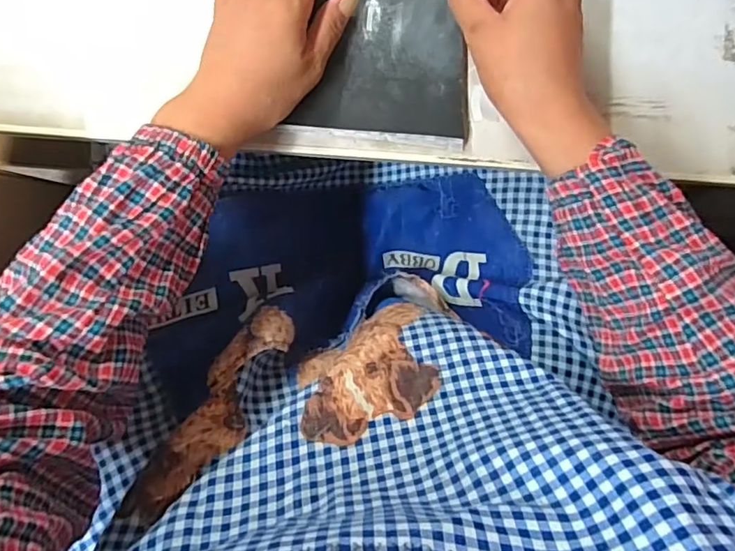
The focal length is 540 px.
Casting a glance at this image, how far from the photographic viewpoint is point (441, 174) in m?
0.477

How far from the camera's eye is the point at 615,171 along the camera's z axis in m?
0.305

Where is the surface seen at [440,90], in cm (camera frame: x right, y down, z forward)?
(5.1, -13.0, 36.6)

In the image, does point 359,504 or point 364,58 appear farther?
point 364,58

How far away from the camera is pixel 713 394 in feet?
0.947

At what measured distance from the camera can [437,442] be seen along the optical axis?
12.62 inches

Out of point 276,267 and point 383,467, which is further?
point 276,267

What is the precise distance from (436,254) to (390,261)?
0.046 meters

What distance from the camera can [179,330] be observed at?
39.6 centimetres

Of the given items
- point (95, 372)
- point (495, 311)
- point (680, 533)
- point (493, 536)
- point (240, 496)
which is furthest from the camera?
point (495, 311)

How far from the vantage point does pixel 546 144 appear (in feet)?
1.038

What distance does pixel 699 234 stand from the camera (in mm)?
307

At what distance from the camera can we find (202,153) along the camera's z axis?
30.3 cm

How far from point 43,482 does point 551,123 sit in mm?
322

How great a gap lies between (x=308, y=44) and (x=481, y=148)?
140 millimetres

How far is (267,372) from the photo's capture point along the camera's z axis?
40.4 centimetres

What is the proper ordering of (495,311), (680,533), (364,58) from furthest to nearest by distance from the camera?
(495,311) > (364,58) > (680,533)

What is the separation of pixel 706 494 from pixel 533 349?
0.180m

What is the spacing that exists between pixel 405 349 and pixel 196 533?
0.520ft

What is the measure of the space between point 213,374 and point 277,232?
0.139 metres

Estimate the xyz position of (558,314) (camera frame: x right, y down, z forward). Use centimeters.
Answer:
(13.5, 2.5, 39.9)

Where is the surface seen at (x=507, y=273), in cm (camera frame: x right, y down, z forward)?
(11.0, -0.4, 43.7)

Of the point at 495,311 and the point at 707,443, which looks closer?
the point at 707,443
